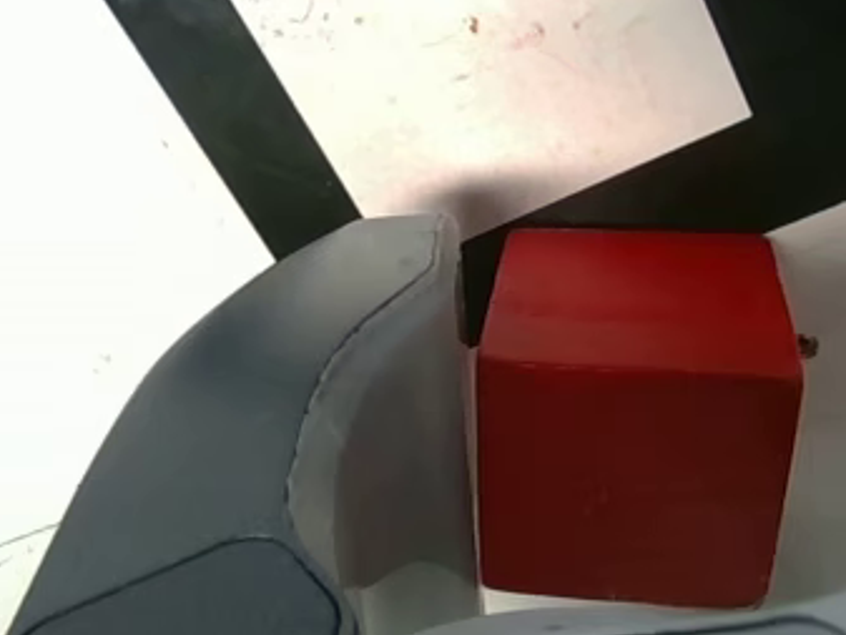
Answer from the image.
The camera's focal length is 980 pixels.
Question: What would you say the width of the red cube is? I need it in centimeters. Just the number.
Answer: 3.8

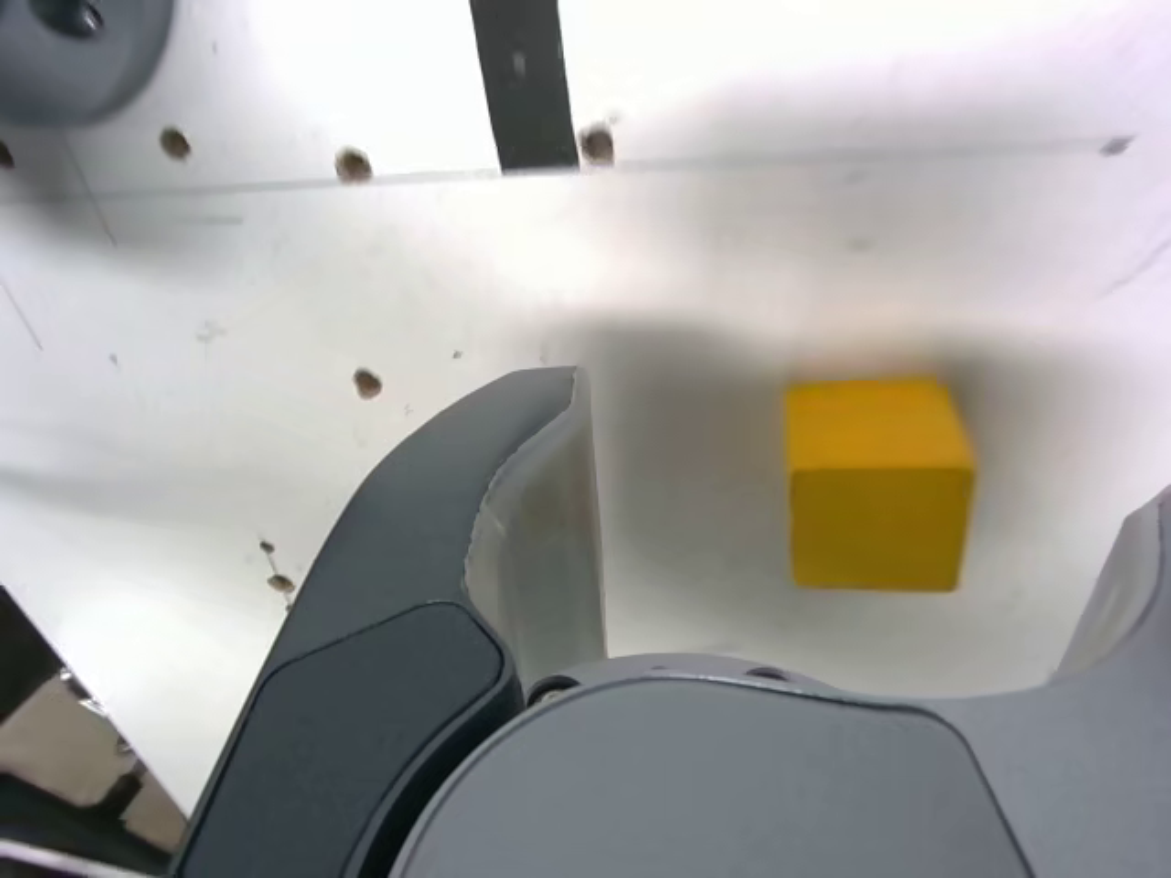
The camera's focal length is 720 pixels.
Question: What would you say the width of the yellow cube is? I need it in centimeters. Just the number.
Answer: 4.0

